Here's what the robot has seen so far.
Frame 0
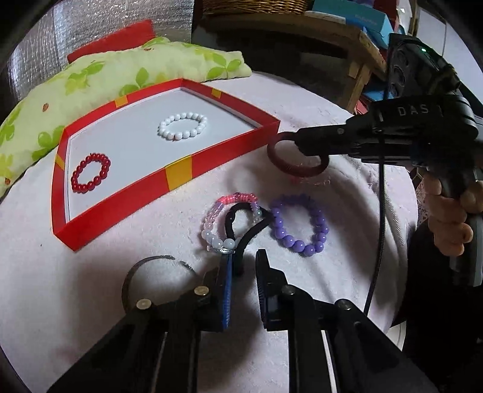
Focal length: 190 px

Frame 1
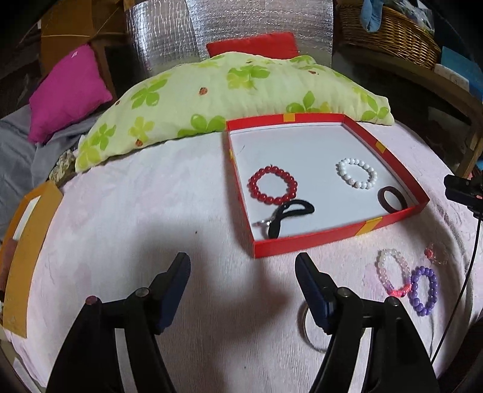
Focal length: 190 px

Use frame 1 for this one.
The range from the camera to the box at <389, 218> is 16.0 cm.
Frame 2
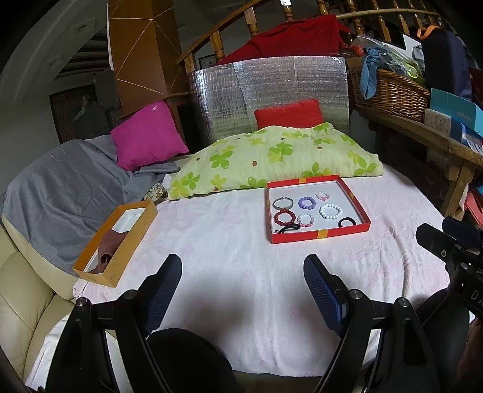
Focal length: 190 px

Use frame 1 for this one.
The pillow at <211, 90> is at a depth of 32.2 cm.
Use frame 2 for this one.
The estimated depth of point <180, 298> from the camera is 36.3 cm.
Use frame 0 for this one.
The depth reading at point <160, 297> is 11.1 cm.
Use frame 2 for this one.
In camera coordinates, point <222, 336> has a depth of 28.4 cm.
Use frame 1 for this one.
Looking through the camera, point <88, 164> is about 33.3 cm away.
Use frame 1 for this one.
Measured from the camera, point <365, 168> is 24.0 cm away.
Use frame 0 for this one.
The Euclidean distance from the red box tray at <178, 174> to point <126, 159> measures 8.7 cm.
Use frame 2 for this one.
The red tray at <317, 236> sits 42.0 cm from the camera.
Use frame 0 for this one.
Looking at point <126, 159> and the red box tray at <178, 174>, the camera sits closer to the red box tray at <178, 174>.
